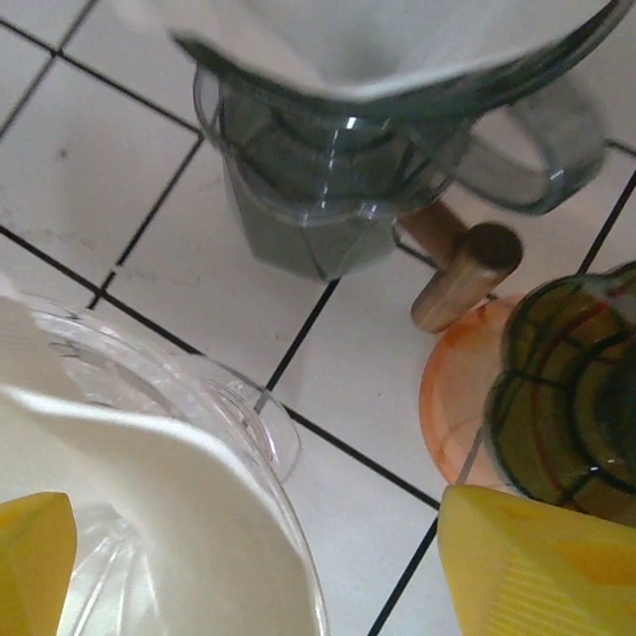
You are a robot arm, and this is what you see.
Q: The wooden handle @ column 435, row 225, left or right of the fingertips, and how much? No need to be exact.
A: 6 centimetres right, roughly.
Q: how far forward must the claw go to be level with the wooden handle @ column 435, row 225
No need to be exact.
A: The wooden handle @ column 435, row 225: 11 centimetres.
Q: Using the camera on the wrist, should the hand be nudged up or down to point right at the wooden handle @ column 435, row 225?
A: Up, in its own frame.
